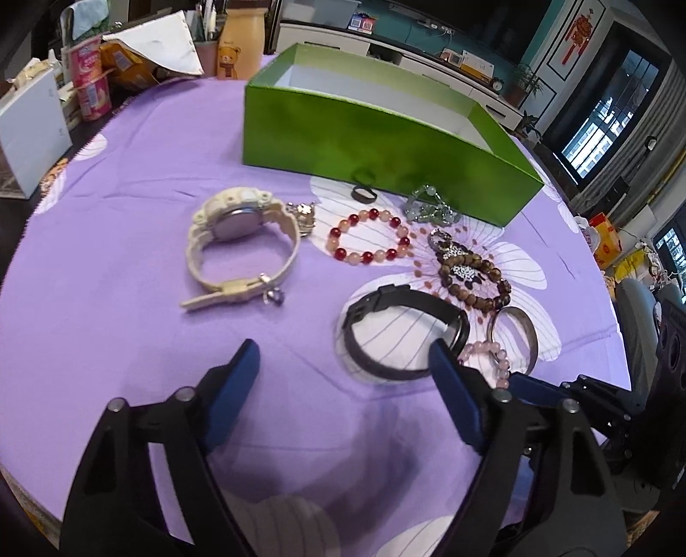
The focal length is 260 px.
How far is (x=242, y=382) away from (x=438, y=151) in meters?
0.20

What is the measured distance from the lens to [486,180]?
0.662 ft

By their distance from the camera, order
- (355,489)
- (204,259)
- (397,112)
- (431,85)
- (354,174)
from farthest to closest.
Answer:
(397,112), (431,85), (354,174), (204,259), (355,489)

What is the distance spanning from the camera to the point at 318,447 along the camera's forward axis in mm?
113

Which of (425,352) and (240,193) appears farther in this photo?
(425,352)

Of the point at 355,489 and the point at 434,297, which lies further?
the point at 434,297

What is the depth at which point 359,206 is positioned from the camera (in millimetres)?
206

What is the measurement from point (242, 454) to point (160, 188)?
7.65 inches

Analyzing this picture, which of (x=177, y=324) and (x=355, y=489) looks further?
(x=177, y=324)

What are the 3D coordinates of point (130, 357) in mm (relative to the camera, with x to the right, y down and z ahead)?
(-118, 48, 105)

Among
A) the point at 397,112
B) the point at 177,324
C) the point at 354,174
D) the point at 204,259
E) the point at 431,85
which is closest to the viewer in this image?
the point at 177,324

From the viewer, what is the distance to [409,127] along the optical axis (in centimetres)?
16.6

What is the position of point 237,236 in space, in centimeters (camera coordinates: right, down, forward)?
(-6.6, -2.2, 15.5)

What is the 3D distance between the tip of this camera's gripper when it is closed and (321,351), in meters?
0.02

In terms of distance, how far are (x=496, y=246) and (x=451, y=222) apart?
0.198 feet

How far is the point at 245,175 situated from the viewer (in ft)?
0.63

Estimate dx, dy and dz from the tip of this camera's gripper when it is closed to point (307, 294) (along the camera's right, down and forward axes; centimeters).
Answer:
(-2.1, -2.1, 2.5)

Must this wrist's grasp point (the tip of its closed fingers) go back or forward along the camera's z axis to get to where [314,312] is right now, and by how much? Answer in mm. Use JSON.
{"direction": "forward", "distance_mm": 21}

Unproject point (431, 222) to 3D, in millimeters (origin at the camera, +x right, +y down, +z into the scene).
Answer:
(79, -44, 222)

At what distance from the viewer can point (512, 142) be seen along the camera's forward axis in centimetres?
23.5

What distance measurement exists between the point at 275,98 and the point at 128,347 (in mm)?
183

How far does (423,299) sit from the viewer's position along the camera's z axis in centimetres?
15.9

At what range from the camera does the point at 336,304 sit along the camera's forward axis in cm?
15.7

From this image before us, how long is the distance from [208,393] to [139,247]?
125mm

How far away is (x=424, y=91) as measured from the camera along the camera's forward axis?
11.80 inches

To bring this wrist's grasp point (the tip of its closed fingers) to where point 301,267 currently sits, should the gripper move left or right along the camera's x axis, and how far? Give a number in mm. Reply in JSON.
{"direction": "left", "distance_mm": 26}
